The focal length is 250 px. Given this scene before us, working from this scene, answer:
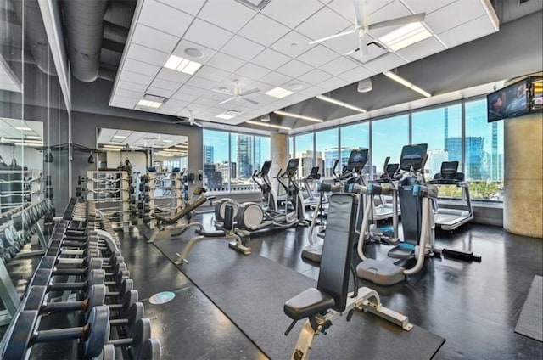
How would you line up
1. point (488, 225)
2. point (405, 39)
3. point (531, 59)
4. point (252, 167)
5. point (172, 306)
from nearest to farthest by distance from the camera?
1. point (172, 306)
2. point (405, 39)
3. point (531, 59)
4. point (488, 225)
5. point (252, 167)

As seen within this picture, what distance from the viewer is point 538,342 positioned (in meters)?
1.90

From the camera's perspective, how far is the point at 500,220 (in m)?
5.87

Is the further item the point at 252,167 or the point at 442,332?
the point at 252,167

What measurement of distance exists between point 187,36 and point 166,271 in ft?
10.8

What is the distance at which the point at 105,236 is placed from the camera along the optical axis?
2328 millimetres

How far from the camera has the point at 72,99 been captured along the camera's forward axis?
6480 millimetres

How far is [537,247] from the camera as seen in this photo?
169 inches

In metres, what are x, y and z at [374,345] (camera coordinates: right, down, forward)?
(0.77, 1.23, 1.85)

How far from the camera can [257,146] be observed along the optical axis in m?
11.2

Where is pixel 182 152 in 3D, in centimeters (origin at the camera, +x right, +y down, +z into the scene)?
(-315, -98, 880)

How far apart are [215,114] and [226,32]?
4.39 m

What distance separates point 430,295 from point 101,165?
8.06m

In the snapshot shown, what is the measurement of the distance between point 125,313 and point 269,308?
55.2 inches

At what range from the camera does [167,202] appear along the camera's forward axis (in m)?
8.04

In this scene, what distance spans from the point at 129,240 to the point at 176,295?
2.79 metres

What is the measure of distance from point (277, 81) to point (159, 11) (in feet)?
8.70

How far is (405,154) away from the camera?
407 centimetres

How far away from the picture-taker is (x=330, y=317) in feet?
5.07

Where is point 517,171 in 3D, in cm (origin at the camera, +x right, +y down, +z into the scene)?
(502, -18, 505)

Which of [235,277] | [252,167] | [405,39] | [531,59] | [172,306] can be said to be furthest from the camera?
[252,167]

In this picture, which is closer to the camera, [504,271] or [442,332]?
[442,332]

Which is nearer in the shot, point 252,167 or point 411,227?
point 411,227
